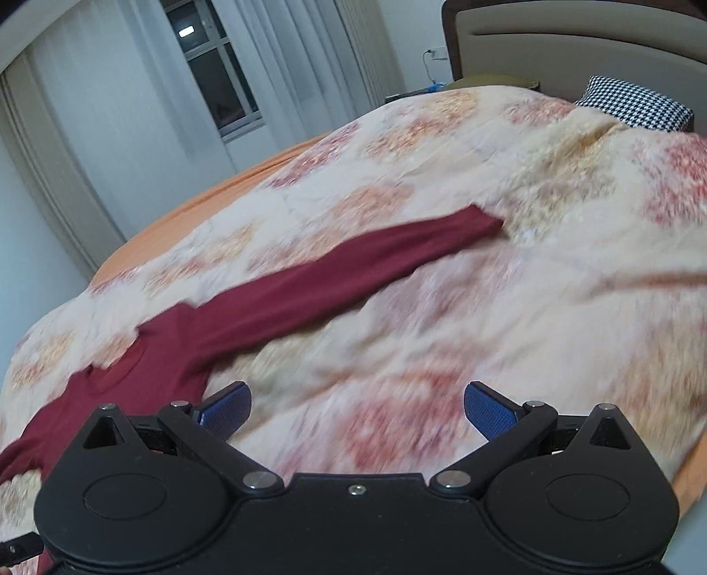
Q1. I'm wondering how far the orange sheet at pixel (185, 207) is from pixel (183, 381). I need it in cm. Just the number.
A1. 125.2

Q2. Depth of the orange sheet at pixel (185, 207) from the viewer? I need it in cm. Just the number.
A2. 133.1

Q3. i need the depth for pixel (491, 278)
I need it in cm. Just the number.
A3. 33.7

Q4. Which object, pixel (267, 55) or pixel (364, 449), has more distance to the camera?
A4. pixel (267, 55)

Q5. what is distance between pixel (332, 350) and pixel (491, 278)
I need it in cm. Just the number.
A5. 18.6

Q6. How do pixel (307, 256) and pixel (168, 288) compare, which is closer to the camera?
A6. pixel (307, 256)

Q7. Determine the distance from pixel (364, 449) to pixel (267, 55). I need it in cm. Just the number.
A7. 265.5

